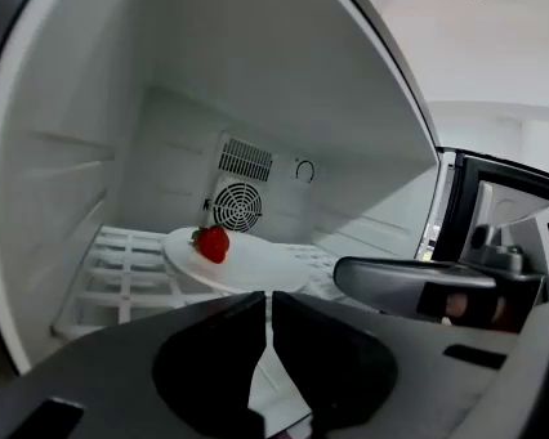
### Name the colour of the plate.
White

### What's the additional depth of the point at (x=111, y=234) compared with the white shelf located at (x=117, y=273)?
The point at (x=111, y=234) is farther from the camera than the white shelf located at (x=117, y=273) by 4.2 centimeters.

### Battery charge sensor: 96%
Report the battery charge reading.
The battery charge is 96%.

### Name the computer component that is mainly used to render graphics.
The GPU (graphics card)

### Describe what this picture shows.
A gripper's dark fingers point into a white, fridge-like compartment where a strawberry sits on a plate on a wire-style shelf.

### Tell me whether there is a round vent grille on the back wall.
Yes, there is.

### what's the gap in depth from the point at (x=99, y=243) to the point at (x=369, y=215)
Subtracting the depth of the point at (x=99, y=243) from that of the point at (x=369, y=215) gives 16.4 centimeters.

